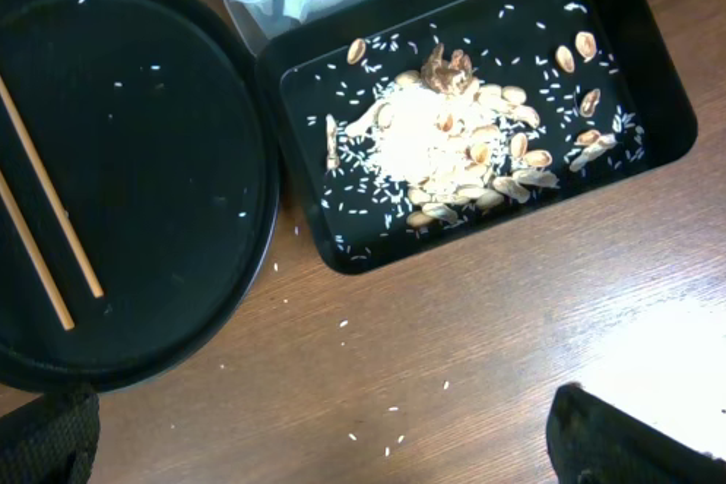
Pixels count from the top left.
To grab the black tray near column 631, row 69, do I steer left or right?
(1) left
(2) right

(2) right

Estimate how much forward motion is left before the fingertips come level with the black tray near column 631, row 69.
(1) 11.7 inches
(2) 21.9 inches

(1) 11.7 inches

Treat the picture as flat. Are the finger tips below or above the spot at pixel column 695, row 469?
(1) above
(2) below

(1) above

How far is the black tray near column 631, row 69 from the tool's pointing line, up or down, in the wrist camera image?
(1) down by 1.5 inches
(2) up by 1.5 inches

(2) up by 1.5 inches

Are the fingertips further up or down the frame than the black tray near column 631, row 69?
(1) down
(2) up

(1) down

